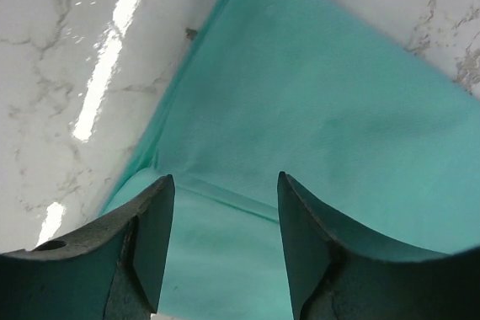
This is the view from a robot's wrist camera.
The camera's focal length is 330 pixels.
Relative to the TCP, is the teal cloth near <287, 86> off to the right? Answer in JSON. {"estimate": true}
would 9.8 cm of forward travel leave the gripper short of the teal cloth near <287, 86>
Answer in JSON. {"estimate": false}
